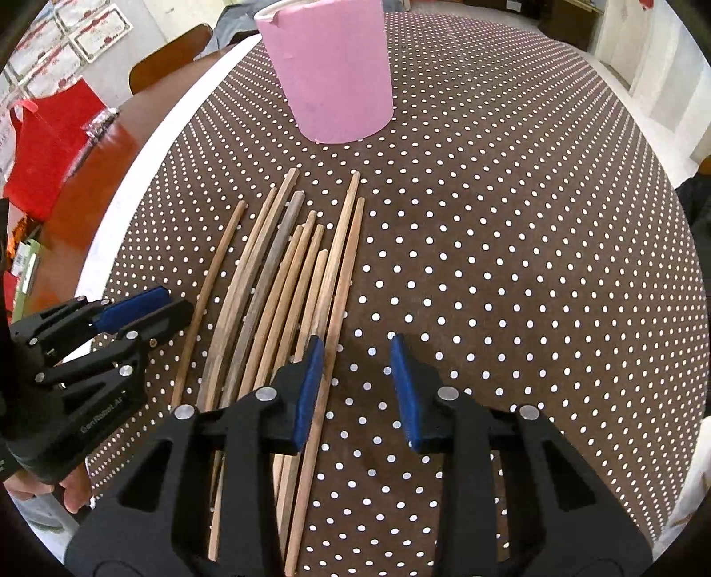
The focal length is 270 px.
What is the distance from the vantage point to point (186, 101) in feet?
1.05

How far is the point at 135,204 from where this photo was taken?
240 mm

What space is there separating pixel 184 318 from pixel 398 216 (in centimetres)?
14.7

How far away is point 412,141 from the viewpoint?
194 millimetres

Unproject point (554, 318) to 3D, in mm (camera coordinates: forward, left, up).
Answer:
(134, -123, -26)

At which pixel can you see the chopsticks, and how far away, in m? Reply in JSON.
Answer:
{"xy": [284, 284], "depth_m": 0.165}

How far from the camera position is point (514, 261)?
149mm

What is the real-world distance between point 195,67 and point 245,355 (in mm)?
658

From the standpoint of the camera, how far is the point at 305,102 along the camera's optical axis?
0.17 m

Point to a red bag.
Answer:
[40,150]

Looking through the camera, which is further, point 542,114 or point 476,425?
point 542,114

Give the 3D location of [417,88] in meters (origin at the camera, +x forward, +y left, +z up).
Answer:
(0.221, -0.065, 0.185)

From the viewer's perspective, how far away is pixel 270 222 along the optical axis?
0.596 feet

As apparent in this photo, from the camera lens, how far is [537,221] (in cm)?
15.6

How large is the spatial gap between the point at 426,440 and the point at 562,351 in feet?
0.41

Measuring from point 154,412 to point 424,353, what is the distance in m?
0.20

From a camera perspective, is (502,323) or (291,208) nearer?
(502,323)

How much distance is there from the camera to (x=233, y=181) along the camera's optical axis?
0.686 feet

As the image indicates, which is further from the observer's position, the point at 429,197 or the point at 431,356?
the point at 429,197
